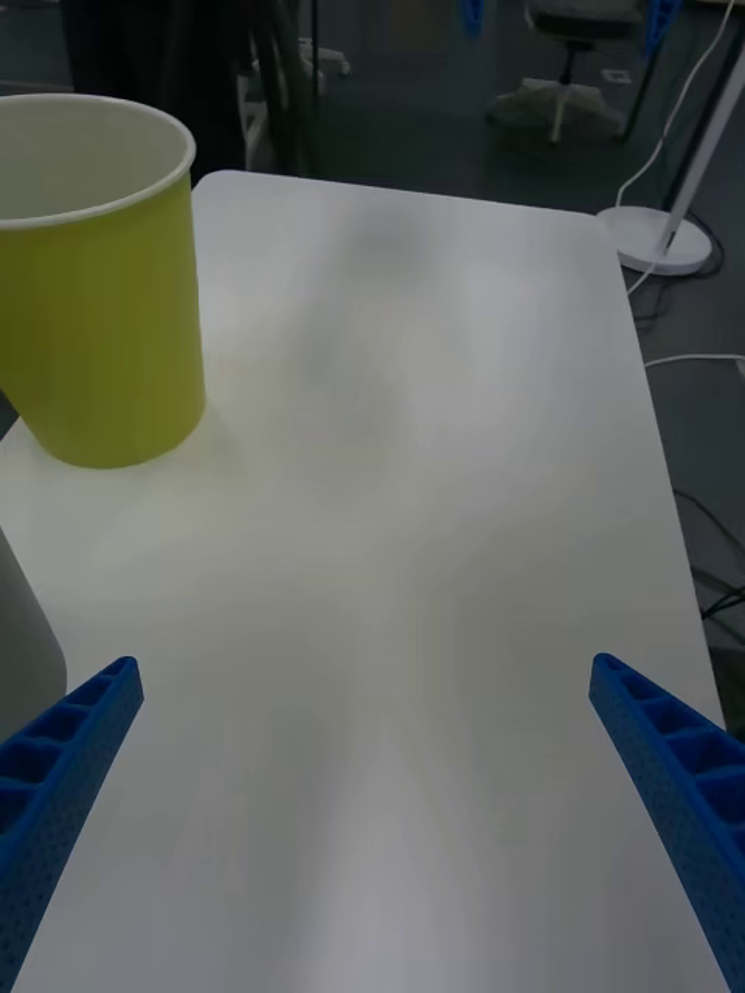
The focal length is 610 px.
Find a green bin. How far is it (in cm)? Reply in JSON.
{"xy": [101, 295], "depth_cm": 39.6}
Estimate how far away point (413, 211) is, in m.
0.865
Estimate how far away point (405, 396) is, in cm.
61.2
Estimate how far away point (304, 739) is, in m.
0.392
